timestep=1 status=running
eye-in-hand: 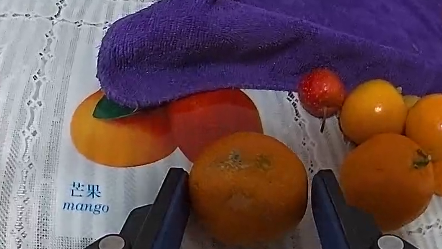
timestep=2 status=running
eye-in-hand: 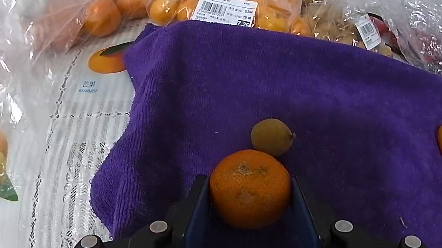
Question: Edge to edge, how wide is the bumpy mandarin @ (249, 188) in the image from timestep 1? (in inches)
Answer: 1.5

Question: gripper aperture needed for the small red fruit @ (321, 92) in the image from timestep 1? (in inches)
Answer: 0.9

